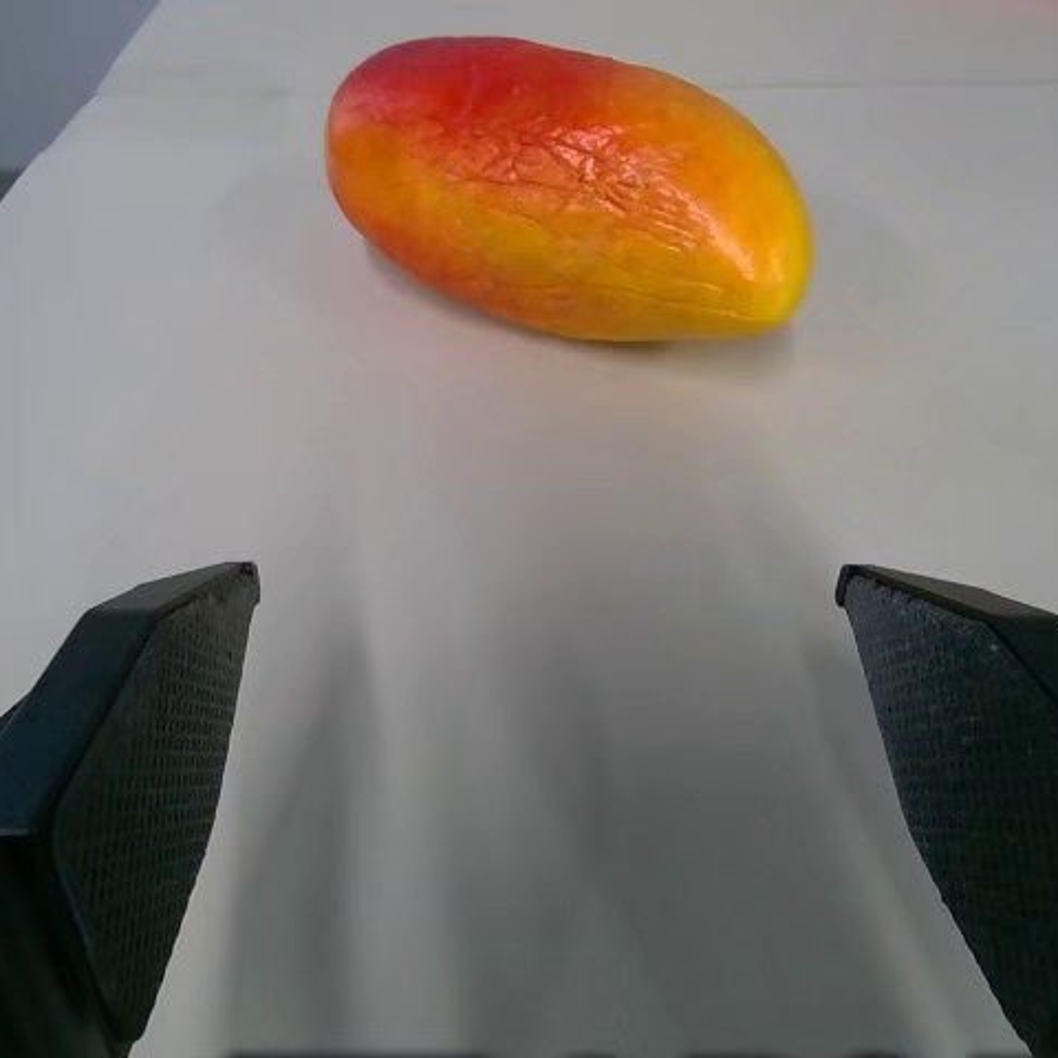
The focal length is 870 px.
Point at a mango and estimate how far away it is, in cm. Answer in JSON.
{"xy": [565, 186], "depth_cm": 15.9}
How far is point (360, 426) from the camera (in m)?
0.18
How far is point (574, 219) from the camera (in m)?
0.16
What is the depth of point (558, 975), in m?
0.11
